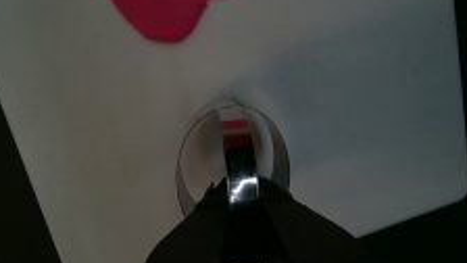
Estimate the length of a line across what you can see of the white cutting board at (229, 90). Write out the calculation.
Physical size ≈ 28.9 cm
Edges: (4, 111), (456, 70)
Apparent size = √((456 - 4)² + (111 - 70)²) = 454 px
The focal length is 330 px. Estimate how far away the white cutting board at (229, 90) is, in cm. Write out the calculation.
Distance from the camera = focal length × physical size / apparent size = 330 × 28.9 / 454 = 21.0 cm
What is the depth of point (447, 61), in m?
0.20
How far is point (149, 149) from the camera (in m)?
0.21
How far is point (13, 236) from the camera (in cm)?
22.9
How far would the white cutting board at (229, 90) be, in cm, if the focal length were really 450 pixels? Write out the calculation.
Distance from the camera = focal length × physical size / apparent size = 450 × 28.9 / 454 = 28.6 cm
